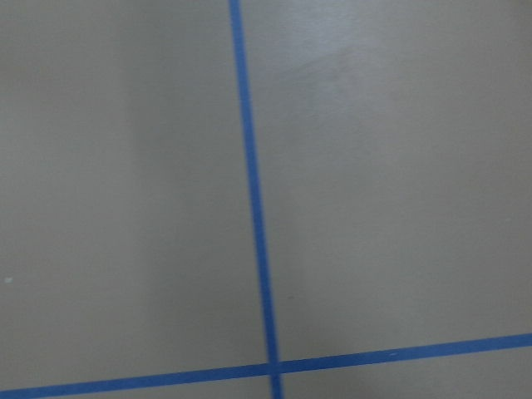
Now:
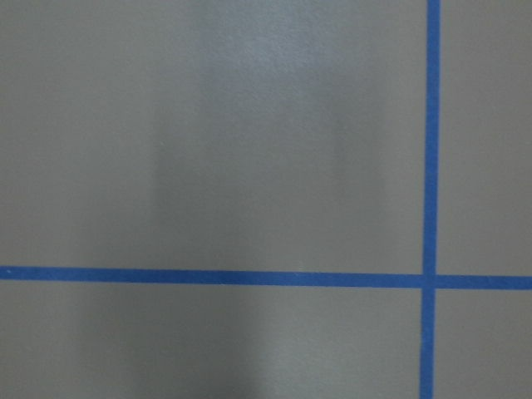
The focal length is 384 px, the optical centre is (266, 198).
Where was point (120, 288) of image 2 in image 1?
[480, 354]
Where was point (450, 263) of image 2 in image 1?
out of view
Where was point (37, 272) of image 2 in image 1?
[402, 351]
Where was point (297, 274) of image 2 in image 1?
out of view
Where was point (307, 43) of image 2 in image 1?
out of view
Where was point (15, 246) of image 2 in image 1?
[378, 331]
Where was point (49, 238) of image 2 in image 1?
[406, 319]
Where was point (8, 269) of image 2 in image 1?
[376, 352]
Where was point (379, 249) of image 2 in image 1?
out of view
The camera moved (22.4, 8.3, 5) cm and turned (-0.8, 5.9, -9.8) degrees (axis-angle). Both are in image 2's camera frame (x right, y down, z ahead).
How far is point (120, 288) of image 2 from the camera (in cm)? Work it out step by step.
In image 1: (480, 354)
Lens distortion: small
With the camera's turn undone = (480, 354) rotated by (0.8, -5.9, 9.8) degrees = (403, 370)
Shift in x = 403 - 120 = 283 px
Pixels from centre = 403 - 266 = 137 px
Depth = (focal length * move right - pixels from centre * move ahead) / shift = (384 * 22.4 - 137 * 5) / 283 = (8601.6 - 685) / 283 = 7916.6 / 283 = 28.0 cm
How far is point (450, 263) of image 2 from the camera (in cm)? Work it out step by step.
In image 1: out of view, so can't triangulate
Estimated depth: about 28.4 cm
